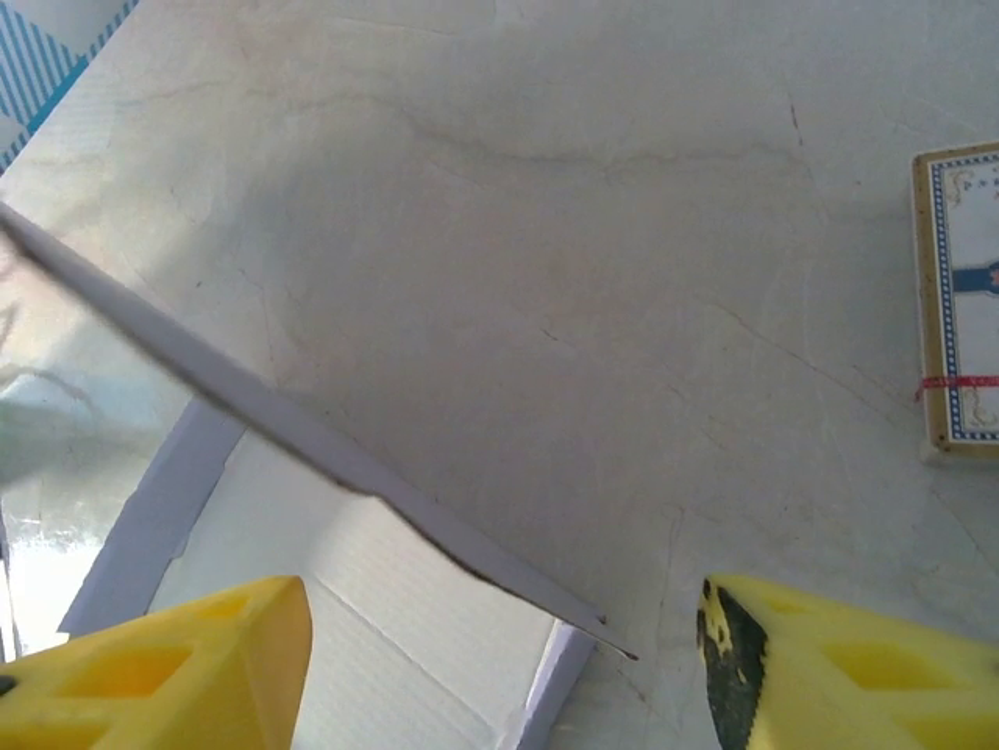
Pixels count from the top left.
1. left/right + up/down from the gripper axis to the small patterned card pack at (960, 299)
right by 12.2 centimetres / up by 2.0 centimetres
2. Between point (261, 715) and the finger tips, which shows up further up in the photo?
the finger tips
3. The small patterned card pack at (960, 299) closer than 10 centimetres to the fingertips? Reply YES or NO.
NO
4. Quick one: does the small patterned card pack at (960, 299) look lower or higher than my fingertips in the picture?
higher
